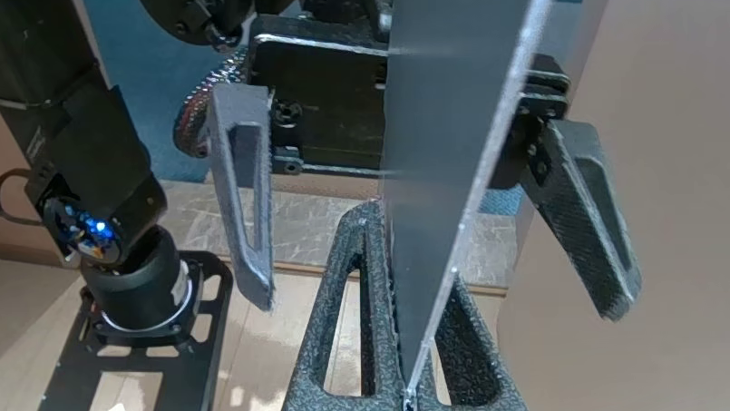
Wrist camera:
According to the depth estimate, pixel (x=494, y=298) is 118.8 centimeters from the camera.
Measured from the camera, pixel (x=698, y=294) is 42.7 centimeters away.
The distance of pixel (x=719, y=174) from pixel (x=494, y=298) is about 79.5 centimeters.
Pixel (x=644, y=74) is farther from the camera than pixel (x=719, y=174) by 15.6 centimeters.
